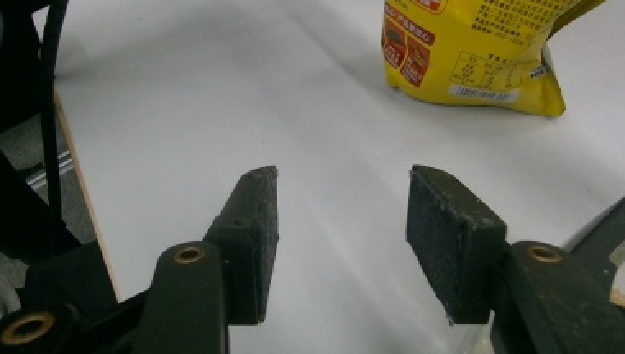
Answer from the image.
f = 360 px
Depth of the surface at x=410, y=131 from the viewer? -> 20 cm.
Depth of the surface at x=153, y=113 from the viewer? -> 25 cm.
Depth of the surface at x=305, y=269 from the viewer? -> 17 cm.
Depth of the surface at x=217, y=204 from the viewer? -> 20 cm.
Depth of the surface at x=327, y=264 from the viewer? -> 17 cm.
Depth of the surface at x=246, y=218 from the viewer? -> 8 cm.
